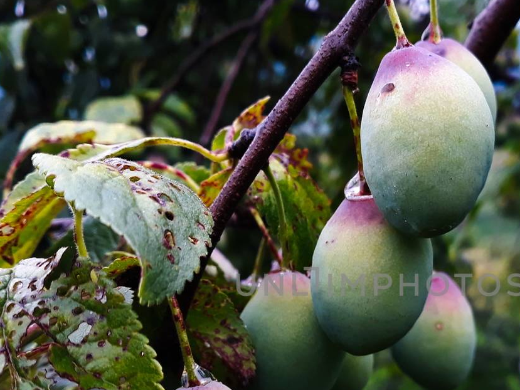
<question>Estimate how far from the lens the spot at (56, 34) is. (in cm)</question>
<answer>It's 49.9 centimeters away.</answer>
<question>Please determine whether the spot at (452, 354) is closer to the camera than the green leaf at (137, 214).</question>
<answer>nope</answer>
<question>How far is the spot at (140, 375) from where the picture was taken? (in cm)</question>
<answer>Somewhere near 18.6 centimeters.</answer>
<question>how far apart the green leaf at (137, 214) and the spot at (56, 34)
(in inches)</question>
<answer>My estimate is 14.0 inches.</answer>
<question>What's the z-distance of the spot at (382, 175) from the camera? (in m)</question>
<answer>Roughly 0.201 meters.</answer>
